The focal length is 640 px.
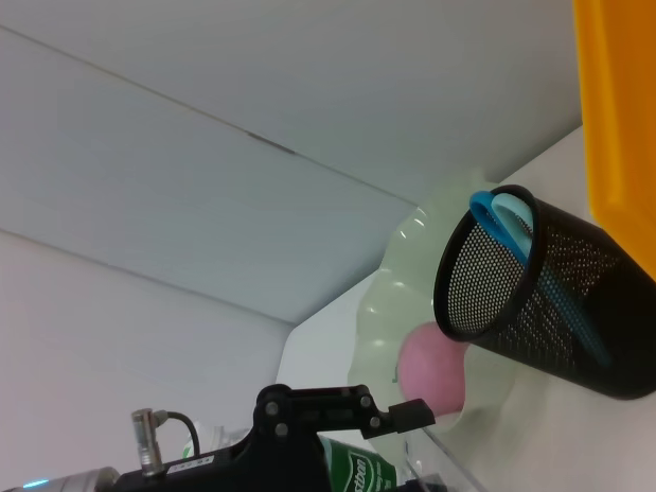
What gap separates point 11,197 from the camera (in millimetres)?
769

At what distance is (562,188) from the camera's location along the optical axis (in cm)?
45.6

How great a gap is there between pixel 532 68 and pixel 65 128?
43.3 centimetres

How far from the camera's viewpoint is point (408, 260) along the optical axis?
551 mm

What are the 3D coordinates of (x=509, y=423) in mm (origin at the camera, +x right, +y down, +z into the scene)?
(117, 115, 416)

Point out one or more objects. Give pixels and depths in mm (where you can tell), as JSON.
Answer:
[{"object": "pale green plate", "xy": [387, 301], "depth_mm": 555}, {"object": "black mesh pen holder", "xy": [541, 301]}]

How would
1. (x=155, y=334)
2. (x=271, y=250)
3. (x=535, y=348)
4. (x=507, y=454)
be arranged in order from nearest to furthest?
(x=535, y=348) → (x=507, y=454) → (x=271, y=250) → (x=155, y=334)

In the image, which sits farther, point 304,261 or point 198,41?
point 304,261

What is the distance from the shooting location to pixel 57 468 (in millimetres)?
803

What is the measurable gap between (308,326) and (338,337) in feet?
0.423

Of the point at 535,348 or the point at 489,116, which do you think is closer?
the point at 535,348

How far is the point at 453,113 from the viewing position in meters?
0.495

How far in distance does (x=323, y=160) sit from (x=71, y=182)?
305mm

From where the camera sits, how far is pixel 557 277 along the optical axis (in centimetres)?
29.0

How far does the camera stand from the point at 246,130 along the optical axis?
57.2 centimetres

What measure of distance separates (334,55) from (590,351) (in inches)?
10.80

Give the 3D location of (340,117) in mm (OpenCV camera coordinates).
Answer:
(10, -106, 527)

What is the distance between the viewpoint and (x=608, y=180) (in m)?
0.231
